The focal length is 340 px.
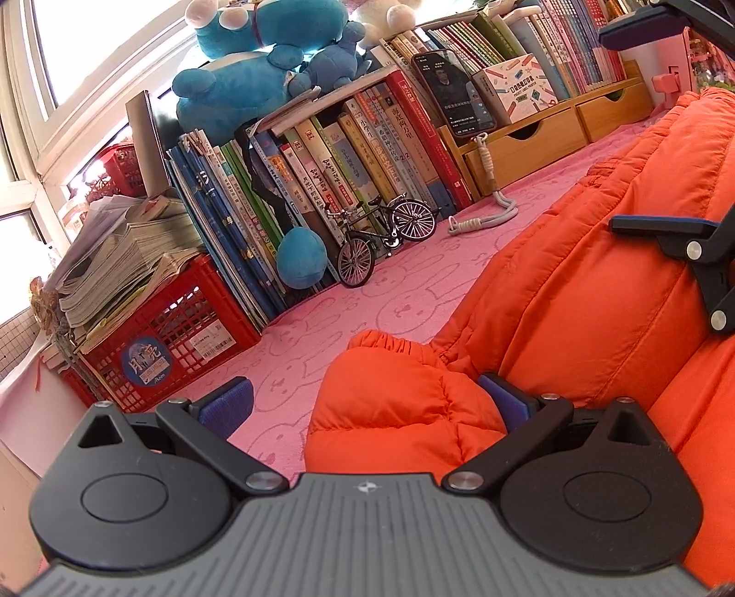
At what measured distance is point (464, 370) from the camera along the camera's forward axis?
0.500ft

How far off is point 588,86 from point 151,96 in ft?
2.450

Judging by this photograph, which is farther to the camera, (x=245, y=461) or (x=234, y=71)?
(x=234, y=71)

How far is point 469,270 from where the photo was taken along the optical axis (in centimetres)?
31.4

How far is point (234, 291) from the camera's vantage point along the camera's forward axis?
446mm

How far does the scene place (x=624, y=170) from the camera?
141mm

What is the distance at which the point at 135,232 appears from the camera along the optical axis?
347 mm

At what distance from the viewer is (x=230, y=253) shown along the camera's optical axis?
436mm

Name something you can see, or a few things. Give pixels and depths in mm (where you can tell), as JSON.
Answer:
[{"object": "blue plush ball", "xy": [301, 257], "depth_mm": 424}, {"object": "phone", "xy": [455, 94], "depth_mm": 439}, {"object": "pink bunny-print mat", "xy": [414, 303], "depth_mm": 312}, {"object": "model bicycle", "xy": [386, 244], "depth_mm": 462}, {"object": "red plastic crate", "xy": [170, 335], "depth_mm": 438}, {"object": "white coiled cable", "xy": [489, 220]}]

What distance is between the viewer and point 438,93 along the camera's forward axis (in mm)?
439

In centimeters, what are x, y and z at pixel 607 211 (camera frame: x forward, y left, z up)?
(13.2, -11.6, 4.2)

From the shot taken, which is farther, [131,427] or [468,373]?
[468,373]

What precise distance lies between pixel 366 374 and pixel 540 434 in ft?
0.225

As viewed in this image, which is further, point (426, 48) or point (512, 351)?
point (426, 48)

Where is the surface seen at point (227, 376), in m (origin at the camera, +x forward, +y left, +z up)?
(0.401, 0.178, -0.100)

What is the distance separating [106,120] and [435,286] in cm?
74.9

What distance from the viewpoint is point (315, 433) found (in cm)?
11.1

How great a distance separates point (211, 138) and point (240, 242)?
0.538ft
